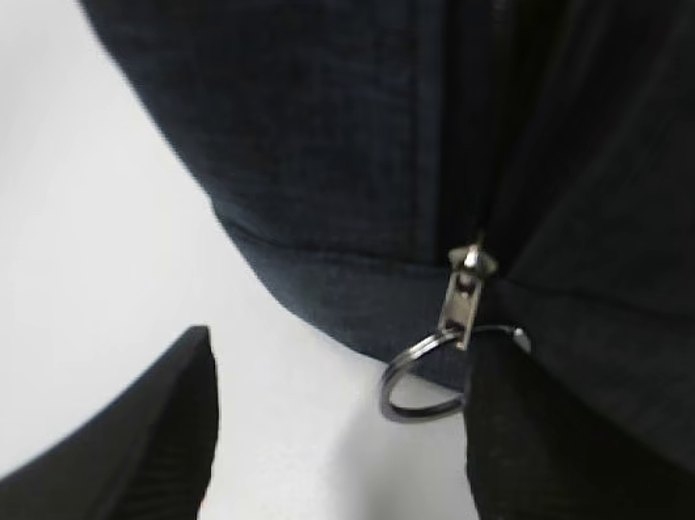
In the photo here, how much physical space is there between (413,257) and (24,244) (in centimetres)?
18.8

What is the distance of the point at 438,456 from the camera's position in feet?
0.568

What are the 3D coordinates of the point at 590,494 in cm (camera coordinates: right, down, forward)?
(2.6, 2.5, 7.0)

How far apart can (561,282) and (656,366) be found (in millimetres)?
28

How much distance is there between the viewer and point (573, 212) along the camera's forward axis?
6.9 cm

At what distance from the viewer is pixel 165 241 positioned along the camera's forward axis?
22.0 centimetres

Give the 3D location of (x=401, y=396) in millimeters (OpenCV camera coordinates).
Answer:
(15, 38, 180)

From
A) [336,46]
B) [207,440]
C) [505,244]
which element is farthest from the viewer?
[207,440]

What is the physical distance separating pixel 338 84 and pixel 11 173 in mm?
226

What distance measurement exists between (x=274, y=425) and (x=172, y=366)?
0.293 ft

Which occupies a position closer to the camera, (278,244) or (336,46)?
(336,46)

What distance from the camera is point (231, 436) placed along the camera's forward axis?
18.8 cm

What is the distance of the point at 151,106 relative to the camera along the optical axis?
0.074 meters

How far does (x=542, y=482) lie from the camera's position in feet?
0.270

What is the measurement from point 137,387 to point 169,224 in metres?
0.134

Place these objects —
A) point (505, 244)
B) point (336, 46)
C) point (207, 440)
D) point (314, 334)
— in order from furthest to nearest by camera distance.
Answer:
point (314, 334) > point (207, 440) > point (505, 244) > point (336, 46)

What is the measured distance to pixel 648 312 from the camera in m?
0.087

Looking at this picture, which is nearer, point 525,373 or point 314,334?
point 525,373

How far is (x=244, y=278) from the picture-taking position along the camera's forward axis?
20.8 cm

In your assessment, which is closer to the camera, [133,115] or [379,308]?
[379,308]

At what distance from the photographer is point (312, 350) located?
19.2cm

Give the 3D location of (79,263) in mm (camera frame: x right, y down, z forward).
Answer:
(-93, 1, 224)

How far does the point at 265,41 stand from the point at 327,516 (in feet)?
0.470
